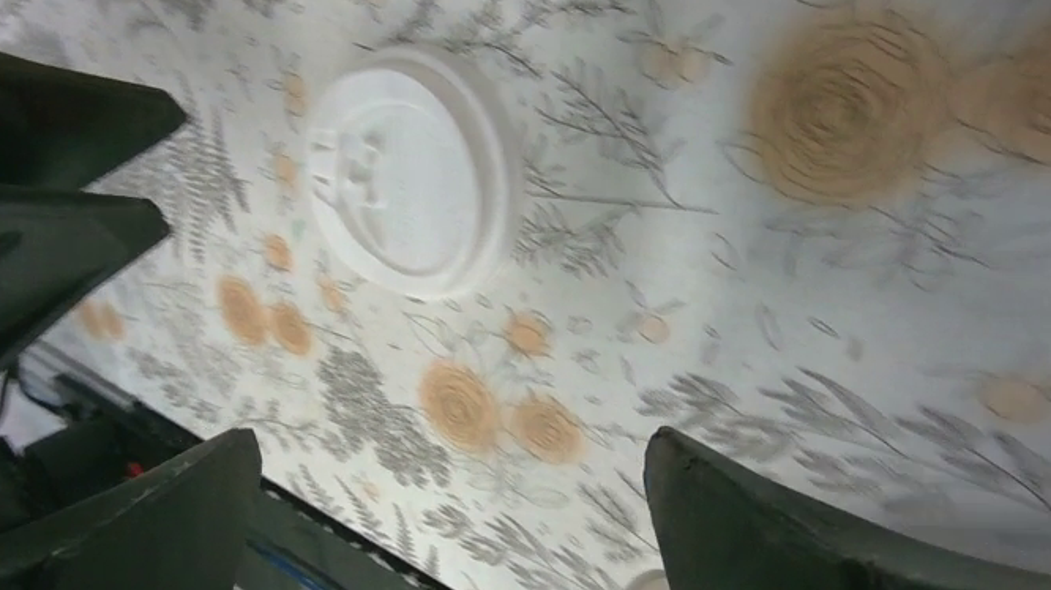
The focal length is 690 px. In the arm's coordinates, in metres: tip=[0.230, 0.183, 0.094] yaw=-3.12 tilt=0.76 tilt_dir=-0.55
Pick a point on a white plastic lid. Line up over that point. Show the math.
White plastic lid: pixel (411, 144)
Going straight down, the gripper lands at: (633, 297)
Error right in the image ≈ -0.080 m
Error up in the image ≈ 0.038 m
Image right, in the arm's axes = (cos(yaw), sin(yaw)) = (cos(-3.12), sin(-3.12)) = (-1.000, -0.022)
Image up, in the arm's axes = (-sin(yaw), cos(yaw)) = (0.022, -1.000)
Move = error right · image right + error up · image up = -0.080 · (-1.000, -0.022) + 0.038 · (0.022, -1.000) = (0.081, -0.036) m
Goal = tip + move = (0.230, 0.183) + (0.081, -0.036) = (0.311, 0.147) m
Distance to move = √(0.081² + (-0.036)²) = 0.089 m
Already lined up (within 0.02 m)? 0.089 ≥ 0.02, so no
